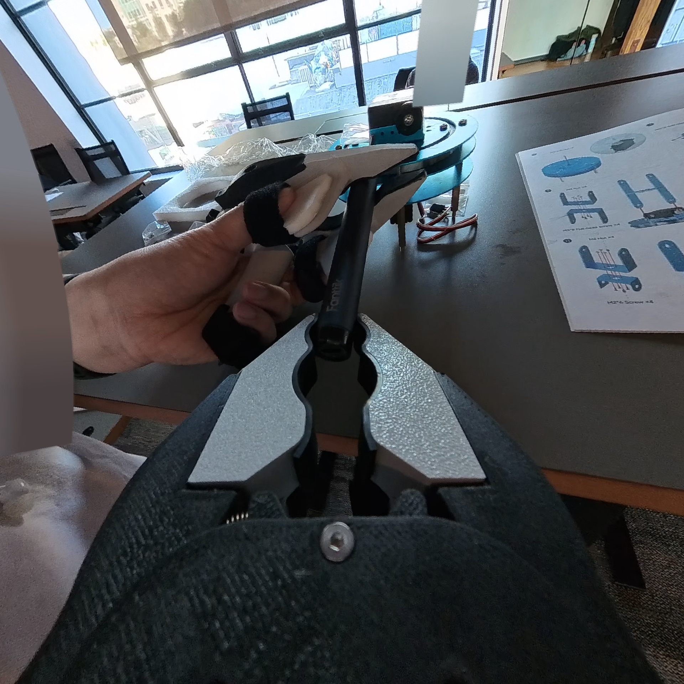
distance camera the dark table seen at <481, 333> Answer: 18.5 centimeters
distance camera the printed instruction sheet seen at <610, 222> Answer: 22.3 centimeters
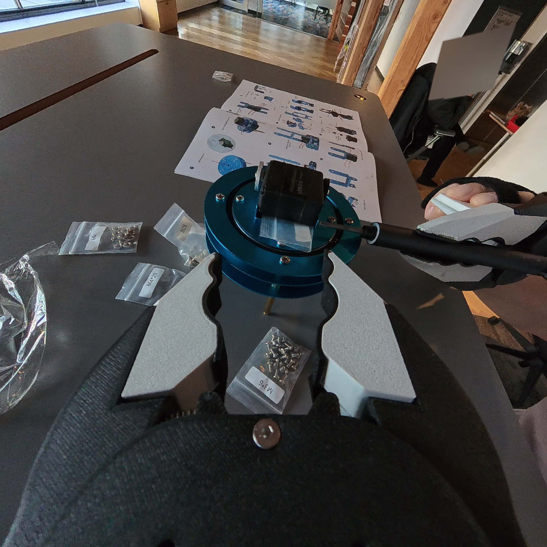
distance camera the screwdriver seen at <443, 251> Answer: 16.7 centimeters
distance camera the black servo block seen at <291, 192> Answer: 14.5 centimeters
